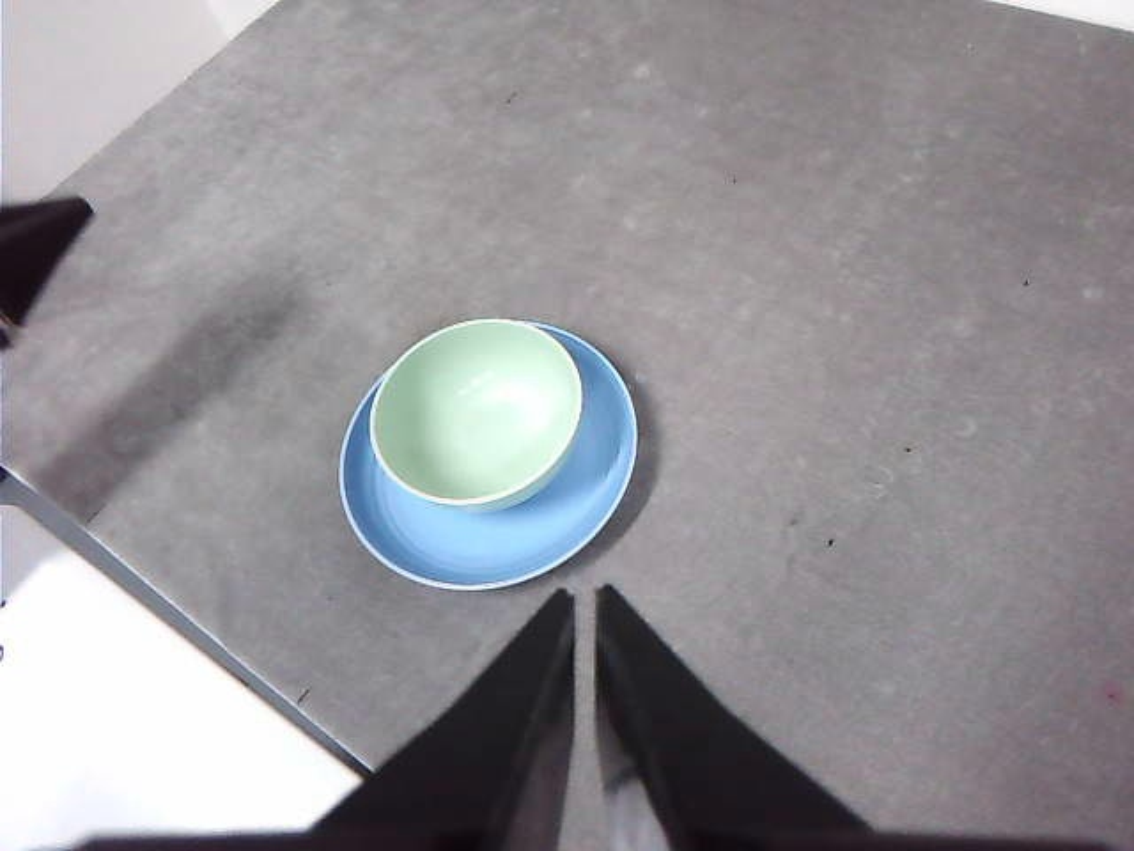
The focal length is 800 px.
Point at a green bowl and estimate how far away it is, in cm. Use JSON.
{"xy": [479, 408], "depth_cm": 54.2}
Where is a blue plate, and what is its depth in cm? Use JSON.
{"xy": [438, 545], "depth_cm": 50.8}
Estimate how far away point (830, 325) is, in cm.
55.2
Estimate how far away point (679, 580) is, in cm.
47.9
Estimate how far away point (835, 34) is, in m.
0.693
